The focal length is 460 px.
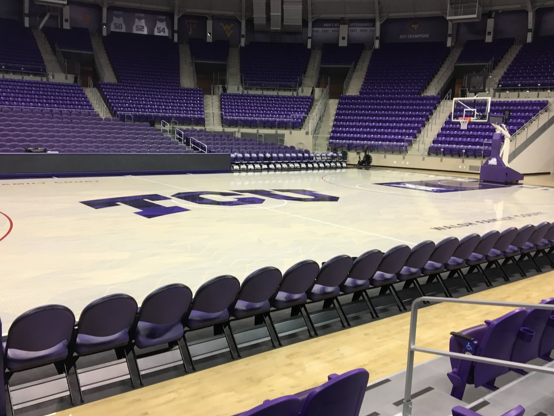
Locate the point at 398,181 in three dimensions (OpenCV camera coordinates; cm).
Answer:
(426, -92, 1623)

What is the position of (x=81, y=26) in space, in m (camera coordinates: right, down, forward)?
(-11.28, -10.49, 26.39)

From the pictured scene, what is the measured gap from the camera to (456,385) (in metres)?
2.89

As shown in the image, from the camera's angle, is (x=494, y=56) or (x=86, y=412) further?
(x=494, y=56)

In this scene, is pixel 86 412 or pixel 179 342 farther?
pixel 179 342

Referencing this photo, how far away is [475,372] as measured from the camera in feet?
9.47

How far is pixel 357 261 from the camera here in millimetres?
4528

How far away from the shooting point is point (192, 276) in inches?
214

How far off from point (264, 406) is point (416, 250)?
3588 millimetres

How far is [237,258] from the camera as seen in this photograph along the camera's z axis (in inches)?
244

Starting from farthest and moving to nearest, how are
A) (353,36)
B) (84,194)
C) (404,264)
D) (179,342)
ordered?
1. (353,36)
2. (84,194)
3. (404,264)
4. (179,342)

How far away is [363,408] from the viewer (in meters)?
2.79

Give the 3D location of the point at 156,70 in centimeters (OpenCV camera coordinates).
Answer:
(-693, -793, 2643)

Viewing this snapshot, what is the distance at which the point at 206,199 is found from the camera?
1100cm

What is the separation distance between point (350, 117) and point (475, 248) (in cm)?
2014

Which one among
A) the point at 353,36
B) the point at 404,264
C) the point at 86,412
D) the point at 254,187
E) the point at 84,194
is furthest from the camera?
the point at 353,36

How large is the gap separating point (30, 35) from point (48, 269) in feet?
77.3

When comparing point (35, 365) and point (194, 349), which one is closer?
point (35, 365)

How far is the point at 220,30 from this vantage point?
96.4ft

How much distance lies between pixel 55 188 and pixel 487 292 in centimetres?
1042

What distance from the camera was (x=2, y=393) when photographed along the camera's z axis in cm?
279

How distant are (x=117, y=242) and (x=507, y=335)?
17.8ft

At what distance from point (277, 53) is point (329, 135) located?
7.97 m
